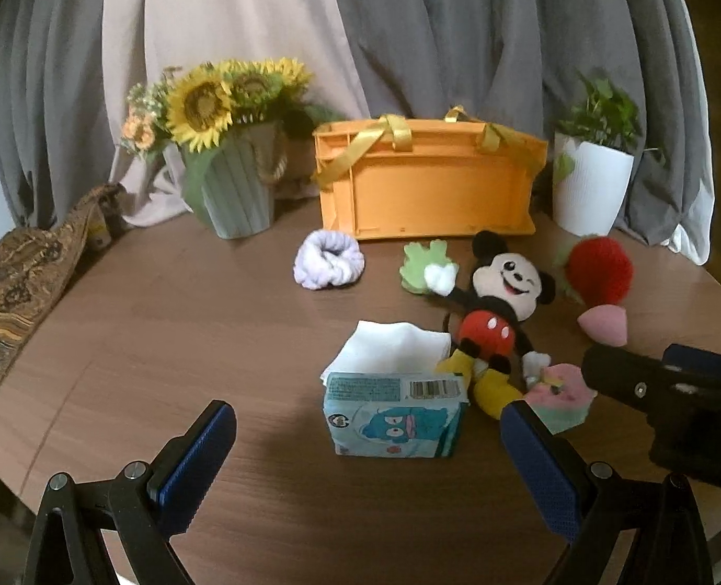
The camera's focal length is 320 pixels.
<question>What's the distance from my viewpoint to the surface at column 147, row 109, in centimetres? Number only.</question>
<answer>28.0</answer>
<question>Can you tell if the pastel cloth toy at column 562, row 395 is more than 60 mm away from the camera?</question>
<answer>Yes.</answer>
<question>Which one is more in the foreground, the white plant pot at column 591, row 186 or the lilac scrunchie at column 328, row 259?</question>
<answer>lilac scrunchie</answer>
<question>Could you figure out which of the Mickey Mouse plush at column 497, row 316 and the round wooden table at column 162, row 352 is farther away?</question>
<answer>round wooden table</answer>
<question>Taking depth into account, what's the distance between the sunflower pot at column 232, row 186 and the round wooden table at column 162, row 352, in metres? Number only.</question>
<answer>0.240</answer>
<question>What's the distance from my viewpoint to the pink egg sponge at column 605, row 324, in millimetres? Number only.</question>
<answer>218</answer>
